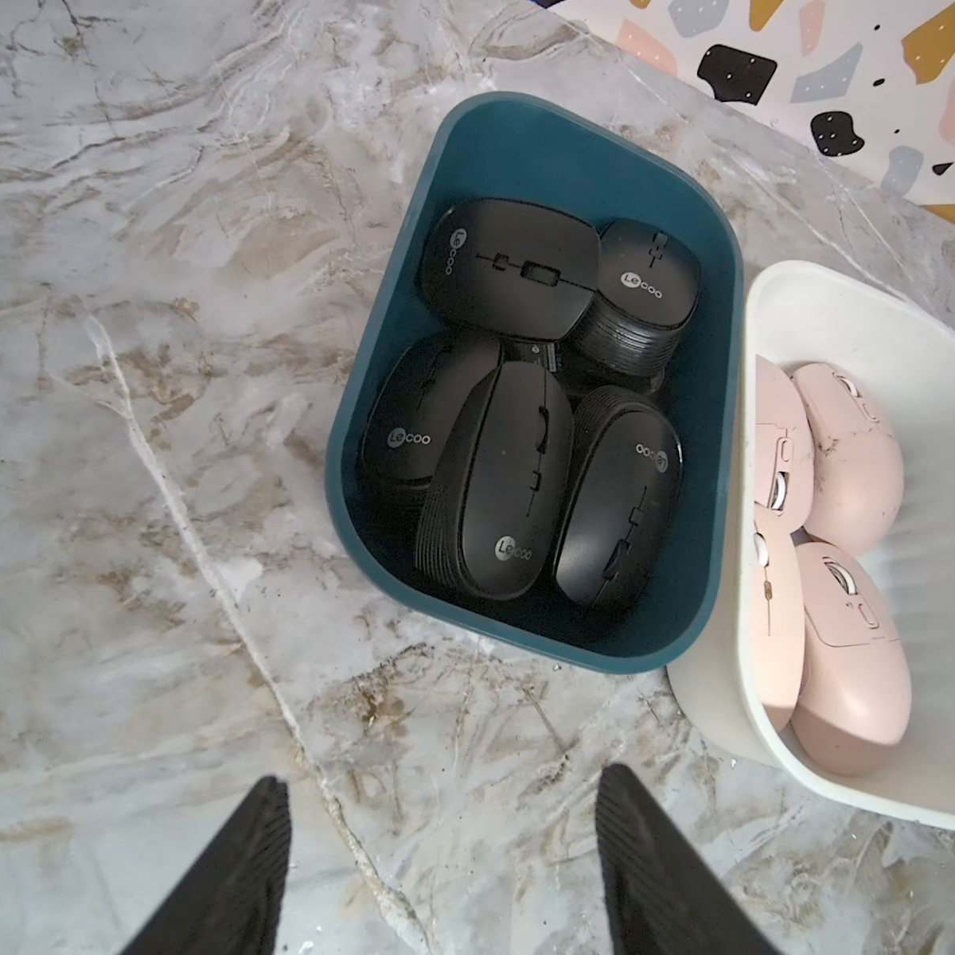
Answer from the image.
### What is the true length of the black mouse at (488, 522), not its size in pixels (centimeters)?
About 8.8cm.

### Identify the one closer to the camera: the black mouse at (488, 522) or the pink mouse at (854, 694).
The black mouse.

